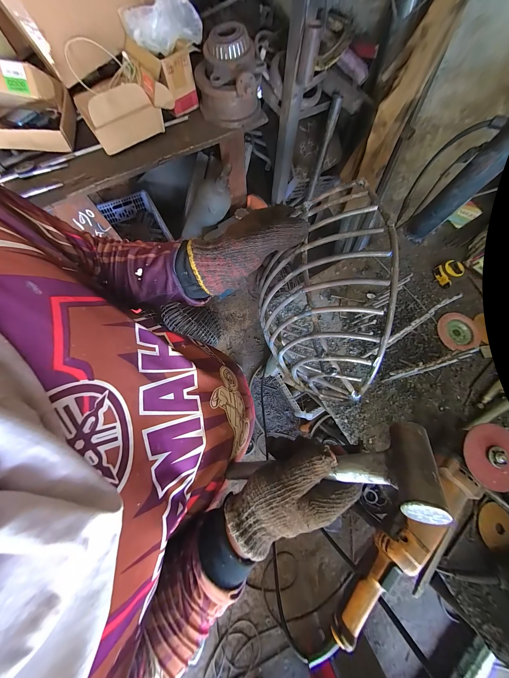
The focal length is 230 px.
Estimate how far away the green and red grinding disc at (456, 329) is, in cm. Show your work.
Edge pixels: (437, 332), (478, 332)
True size ≈ 9.0 cm
Size in pixels = 478 − 437 = 41 px
Depth = focal length × true size ÷ size in pixels = 230 × 9.0 ÷ 41 = 50.5 cm
